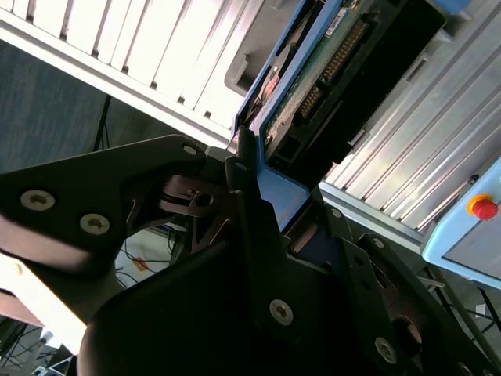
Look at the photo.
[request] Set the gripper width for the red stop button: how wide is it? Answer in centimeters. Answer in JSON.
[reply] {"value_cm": 3.1}
